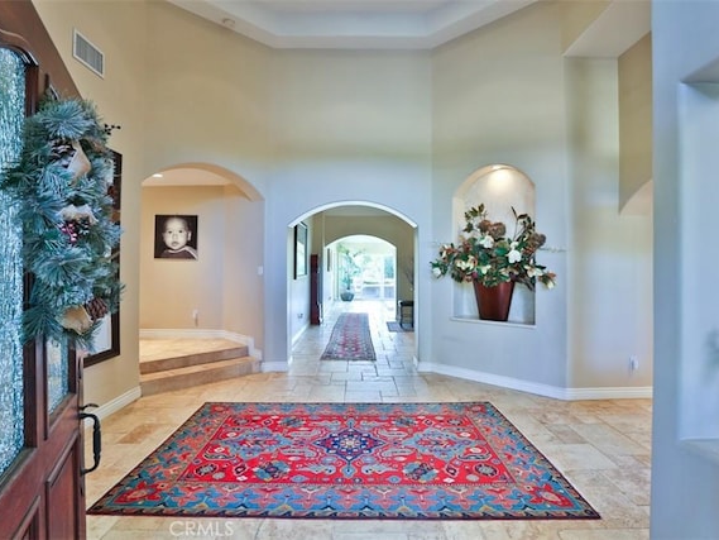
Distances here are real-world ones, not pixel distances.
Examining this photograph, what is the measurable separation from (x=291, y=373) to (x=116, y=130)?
3454mm

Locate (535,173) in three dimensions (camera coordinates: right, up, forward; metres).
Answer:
(2.00, 1.09, 4.71)

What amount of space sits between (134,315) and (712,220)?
15.4 feet

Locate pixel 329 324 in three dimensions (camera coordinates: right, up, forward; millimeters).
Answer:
(-773, -1382, 10447)

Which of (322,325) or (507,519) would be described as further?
(322,325)

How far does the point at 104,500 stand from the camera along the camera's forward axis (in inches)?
98.5

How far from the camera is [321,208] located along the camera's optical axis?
566cm

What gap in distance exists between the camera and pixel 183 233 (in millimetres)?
6770

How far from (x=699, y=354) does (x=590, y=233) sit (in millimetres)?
3373

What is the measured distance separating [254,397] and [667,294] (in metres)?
3.94

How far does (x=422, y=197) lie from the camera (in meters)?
5.61

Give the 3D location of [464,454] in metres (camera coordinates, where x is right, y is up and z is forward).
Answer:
(0.79, -1.39, 3.12)

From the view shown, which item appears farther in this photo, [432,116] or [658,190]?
[432,116]

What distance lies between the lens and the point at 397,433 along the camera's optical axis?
11.5 ft

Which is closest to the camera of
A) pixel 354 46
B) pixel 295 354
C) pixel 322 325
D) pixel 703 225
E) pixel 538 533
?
pixel 703 225

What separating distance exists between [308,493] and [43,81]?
8.12 ft

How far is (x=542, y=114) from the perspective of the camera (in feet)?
15.3

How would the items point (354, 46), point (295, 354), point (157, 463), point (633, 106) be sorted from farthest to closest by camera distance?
point (295, 354) > point (354, 46) > point (633, 106) > point (157, 463)

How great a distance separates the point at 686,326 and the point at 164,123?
16.2 ft

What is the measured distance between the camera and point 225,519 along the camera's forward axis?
233cm

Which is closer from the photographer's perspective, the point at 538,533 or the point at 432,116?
the point at 538,533

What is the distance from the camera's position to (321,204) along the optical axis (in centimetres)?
562

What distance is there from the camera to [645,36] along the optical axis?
13.6 feet
